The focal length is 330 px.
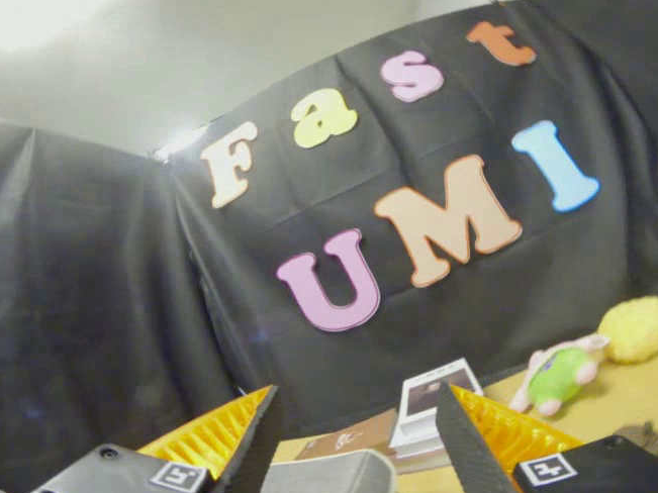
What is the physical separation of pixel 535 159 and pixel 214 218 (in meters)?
1.154

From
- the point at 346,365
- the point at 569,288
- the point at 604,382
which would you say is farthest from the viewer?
the point at 346,365

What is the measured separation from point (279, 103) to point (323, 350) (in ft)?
3.549

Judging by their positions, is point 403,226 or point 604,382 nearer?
point 604,382

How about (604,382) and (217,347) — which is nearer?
(604,382)

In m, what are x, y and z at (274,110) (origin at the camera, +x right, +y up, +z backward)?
(-0.229, 0.626, -1.220)

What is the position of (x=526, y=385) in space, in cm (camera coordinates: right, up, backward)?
(39.5, -32.3, -52.9)

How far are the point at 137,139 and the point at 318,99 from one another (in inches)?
35.64

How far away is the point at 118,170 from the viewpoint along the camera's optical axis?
1.114 meters

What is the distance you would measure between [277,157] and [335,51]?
2.166ft

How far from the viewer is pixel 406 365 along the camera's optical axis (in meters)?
0.947

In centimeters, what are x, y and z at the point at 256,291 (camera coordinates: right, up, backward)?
(-25.5, -17.7, -112.5)

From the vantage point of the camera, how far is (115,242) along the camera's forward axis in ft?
3.101

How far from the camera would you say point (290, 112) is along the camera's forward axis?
119.0 cm

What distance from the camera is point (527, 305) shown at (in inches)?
32.90

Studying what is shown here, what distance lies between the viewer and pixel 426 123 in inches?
39.27

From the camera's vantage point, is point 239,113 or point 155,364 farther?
point 239,113

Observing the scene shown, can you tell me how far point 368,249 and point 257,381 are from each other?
0.639 meters

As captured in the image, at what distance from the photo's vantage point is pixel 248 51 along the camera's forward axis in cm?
114.8

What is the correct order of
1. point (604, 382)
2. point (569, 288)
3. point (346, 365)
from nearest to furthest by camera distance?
1. point (604, 382)
2. point (569, 288)
3. point (346, 365)

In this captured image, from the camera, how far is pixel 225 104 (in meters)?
1.340

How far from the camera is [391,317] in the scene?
98.0 cm

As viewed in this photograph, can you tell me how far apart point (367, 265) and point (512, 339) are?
526 mm
